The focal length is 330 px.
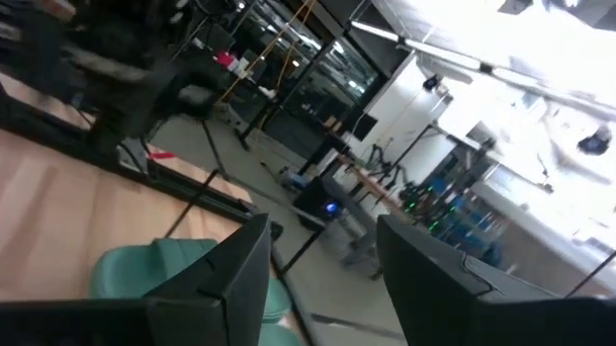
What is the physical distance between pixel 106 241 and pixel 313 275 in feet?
8.42

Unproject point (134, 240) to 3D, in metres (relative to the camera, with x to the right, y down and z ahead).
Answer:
(-0.251, 0.097, 0.468)

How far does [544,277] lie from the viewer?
3823mm

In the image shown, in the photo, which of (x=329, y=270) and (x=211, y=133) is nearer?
(x=329, y=270)

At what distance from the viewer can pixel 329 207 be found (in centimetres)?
379.8

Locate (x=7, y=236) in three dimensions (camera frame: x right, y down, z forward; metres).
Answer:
(-0.323, 0.068, 0.344)

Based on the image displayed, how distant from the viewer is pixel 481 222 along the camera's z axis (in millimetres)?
4312

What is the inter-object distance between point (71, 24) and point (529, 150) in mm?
5020

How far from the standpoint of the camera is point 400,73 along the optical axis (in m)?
5.08

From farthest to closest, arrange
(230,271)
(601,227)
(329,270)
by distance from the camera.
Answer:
(601,227) > (329,270) > (230,271)

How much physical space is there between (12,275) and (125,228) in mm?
163

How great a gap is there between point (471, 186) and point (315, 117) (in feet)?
7.81

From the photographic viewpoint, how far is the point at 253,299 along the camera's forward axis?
81 mm

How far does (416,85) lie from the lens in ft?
16.27

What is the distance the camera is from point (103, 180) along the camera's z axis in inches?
20.99

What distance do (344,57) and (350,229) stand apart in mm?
2570

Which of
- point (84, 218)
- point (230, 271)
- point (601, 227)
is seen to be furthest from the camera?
point (601, 227)

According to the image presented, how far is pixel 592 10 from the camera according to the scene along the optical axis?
211.1 centimetres

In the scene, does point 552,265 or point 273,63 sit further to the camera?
point 273,63

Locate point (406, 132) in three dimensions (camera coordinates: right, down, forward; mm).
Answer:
(1437, -602, 4853)

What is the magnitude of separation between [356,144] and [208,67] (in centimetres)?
436.0

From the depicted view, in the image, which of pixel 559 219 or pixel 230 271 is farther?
pixel 559 219

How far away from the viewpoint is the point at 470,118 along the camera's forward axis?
4543 millimetres
